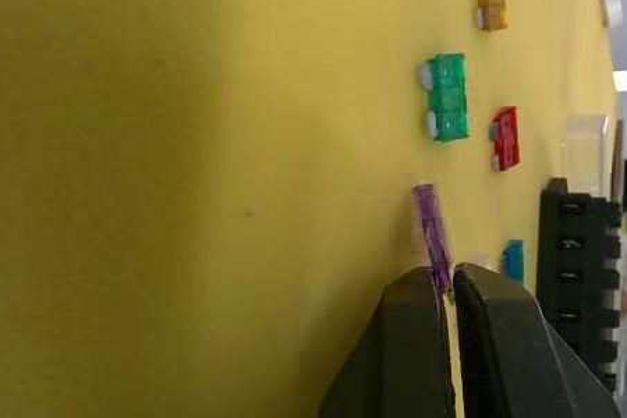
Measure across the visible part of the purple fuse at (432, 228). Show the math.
Physical size ≈ 2.3 cm
Opposite edges: (422, 186), (447, 291)
Apparent size = sqrt((447 - 422)^2 + (291 - 186)^2) = 108 px
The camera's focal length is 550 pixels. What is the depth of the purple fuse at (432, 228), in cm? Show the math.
Distance = focal length * physical size / apparent size = 550 * 2.3 / 108 = 11.7 cm
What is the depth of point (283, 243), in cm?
7.7
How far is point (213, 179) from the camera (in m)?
0.065
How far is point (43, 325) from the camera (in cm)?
5.0
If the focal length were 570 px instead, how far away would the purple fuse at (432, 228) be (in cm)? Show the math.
Distance = focal length * physical size / apparent size = 570 * 2.3 / 108 = 12.1 cm
